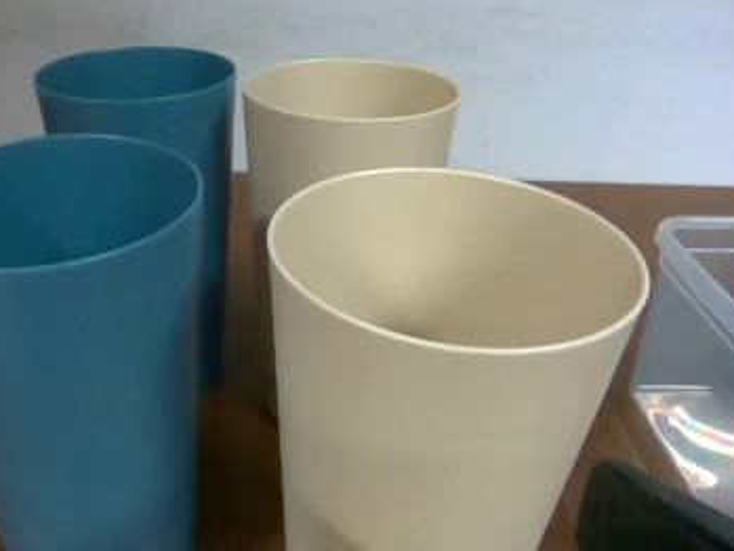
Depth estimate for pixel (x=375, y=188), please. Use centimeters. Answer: ~20.7 cm
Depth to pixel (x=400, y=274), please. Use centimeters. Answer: ~22.6 cm
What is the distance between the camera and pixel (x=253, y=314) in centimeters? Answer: ~42.7 cm
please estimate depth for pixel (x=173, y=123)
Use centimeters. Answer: ~26.1 cm
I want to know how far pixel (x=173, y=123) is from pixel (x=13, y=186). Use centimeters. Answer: ~7.0 cm
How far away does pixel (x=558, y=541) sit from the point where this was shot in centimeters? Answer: ~30.5 cm
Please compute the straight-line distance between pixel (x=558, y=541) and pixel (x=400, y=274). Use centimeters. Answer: ~15.4 cm
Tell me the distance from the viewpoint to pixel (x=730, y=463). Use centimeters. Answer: ~30.9 cm
